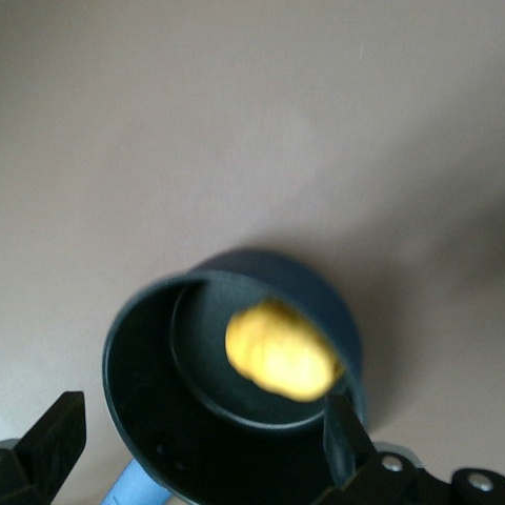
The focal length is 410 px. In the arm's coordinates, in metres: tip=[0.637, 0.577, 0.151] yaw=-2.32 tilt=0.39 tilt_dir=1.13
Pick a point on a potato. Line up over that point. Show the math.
Potato: pixel (276, 347)
Going straight down, the gripper lands at: (278, 310)
Offset right in the picture ≈ 0.001 m
Offset up in the picture ≈ -0.021 m
Picture right, in the arm's axes = (cos(yaw), sin(yaw)) = (cos(-2.32), sin(-2.32)) = (-0.681, -0.732)
Picture up, in the arm's axes = (-sin(yaw), cos(yaw)) = (0.732, -0.681)
Move = offset right · picture right + offset up · picture up = 0.001 · (-0.681, -0.732) + (-0.021) · (0.732, -0.681) = (-0.016, 0.014) m
Target = tip + move = (0.637, 0.577) + (-0.016, 0.014) = (0.621, 0.591) m
Length of the move = √((-0.016)² + 0.014²) = 0.021 m
Lined up before the move (within 0.02 m)? 0.021 ≥ 0.02, so no
